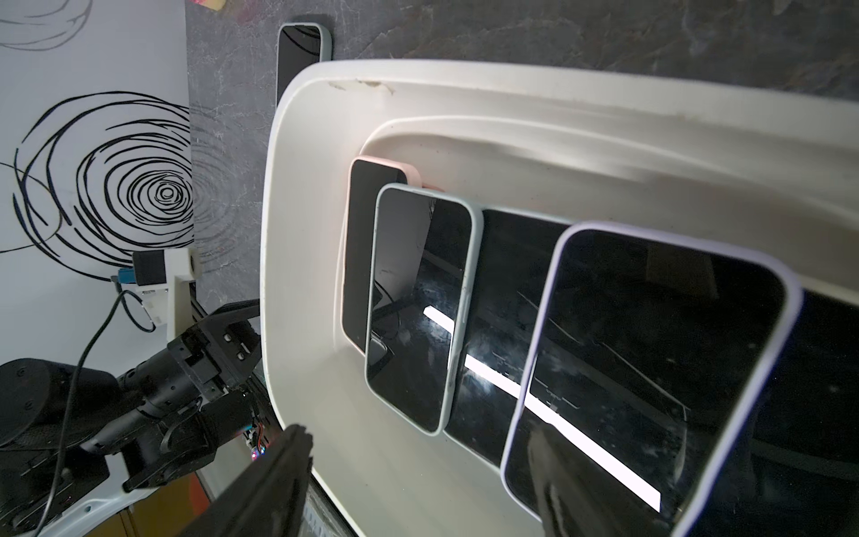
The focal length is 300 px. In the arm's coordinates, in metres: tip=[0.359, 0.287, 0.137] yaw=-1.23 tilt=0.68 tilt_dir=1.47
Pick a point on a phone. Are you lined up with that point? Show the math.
Phone: at (427, 233)
Where the gripper would land if lowered vertically: (514, 344)
Offset right in the picture ≈ -0.052 m
Offset up in the picture ≈ 0.051 m
Picture right, in the arm's axes = (cos(yaw), sin(yaw)) = (cos(-1.23), sin(-1.23)) = (0.334, -0.942)
Picture up, in the arm's axes = (-sin(yaw), cos(yaw)) = (0.942, 0.334)
Move = offset right · picture right + offset up · picture up = -0.052 · (0.334, -0.942) + 0.051 · (0.942, 0.334) = (0.031, 0.066) m
Target = tip + move = (0.359, 0.287) + (0.031, 0.066) = (0.390, 0.353) m
Length of the move = √(0.031² + 0.066²) = 0.073 m
Lined up (within 0.02 m)? 0.073 ≥ 0.02, so no
